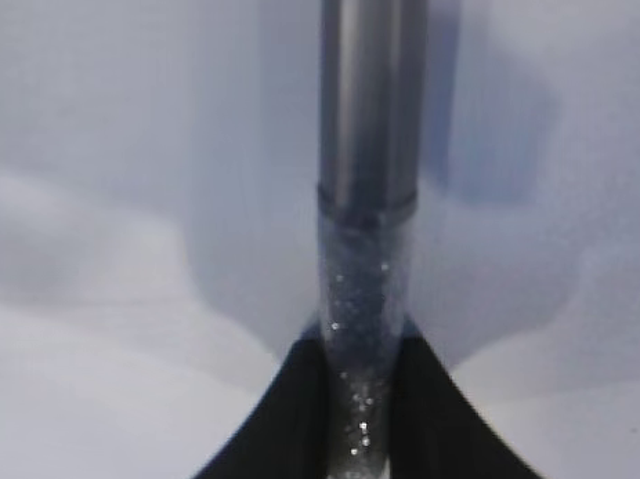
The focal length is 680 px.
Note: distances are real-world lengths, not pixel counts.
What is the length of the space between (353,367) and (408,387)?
0.039ft

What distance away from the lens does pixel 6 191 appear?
0.107 meters

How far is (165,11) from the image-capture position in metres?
0.088

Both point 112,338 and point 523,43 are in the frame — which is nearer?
point 523,43

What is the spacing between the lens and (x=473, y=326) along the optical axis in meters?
0.112

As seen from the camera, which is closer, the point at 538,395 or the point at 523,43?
the point at 523,43

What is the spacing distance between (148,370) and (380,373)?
45mm

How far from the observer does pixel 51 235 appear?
111 millimetres

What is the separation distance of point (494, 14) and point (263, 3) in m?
0.029

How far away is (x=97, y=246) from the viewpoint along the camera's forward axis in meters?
0.112

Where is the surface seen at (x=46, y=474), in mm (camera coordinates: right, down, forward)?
(-56, 49, 147)

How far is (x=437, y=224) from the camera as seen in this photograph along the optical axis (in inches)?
4.00

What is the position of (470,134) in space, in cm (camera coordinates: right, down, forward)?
(2.1, -1.5, 9.3)

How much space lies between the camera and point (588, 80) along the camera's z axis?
0.087 m

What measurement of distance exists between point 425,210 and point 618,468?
0.217ft

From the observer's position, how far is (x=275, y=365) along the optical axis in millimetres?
122

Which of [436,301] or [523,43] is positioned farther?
[436,301]

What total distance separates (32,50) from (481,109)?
0.061 metres

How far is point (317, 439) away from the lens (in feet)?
0.314

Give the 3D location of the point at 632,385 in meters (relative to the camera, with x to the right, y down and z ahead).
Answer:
(0.053, 0.025, 0.114)
